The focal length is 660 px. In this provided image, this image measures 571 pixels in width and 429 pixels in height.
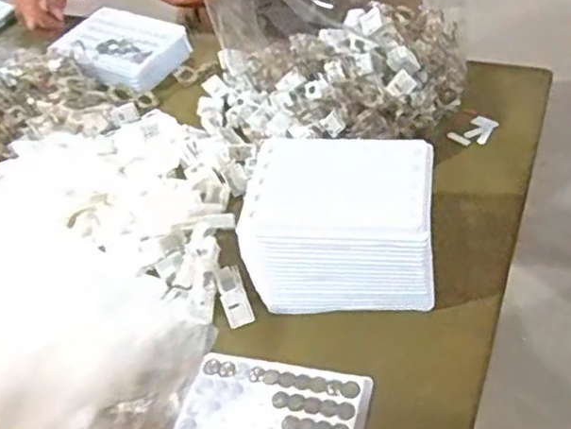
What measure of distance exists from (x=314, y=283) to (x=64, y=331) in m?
0.186

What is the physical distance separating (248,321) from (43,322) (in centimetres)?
14.9

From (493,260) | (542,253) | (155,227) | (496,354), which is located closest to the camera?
(493,260)

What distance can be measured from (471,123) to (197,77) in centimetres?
31.1

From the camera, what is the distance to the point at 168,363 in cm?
47.9

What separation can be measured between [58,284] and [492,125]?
16.27 inches

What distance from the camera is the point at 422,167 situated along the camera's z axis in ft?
1.524

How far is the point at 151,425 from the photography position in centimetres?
44.9

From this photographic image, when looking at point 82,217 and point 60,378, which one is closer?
point 60,378

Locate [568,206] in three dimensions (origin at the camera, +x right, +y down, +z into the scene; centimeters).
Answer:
(63.3, -1.8, 142.1)

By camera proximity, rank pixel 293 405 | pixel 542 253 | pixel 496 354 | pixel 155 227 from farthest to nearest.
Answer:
1. pixel 542 253
2. pixel 496 354
3. pixel 155 227
4. pixel 293 405

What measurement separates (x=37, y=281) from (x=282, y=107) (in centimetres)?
24.4

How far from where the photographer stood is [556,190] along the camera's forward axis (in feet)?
4.703

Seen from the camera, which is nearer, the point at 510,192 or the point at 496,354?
the point at 510,192

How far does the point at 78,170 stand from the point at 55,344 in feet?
0.670

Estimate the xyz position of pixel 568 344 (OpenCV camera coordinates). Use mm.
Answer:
(561, 257, 1254)

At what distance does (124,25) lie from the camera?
80.3cm

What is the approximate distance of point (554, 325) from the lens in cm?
128.8

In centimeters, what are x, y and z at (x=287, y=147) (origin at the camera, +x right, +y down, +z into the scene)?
(0.2, -5.0, 50.2)

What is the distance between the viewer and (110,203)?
60.1 centimetres

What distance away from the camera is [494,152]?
0.611 metres

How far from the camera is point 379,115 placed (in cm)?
56.5

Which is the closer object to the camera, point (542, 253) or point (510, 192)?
point (510, 192)
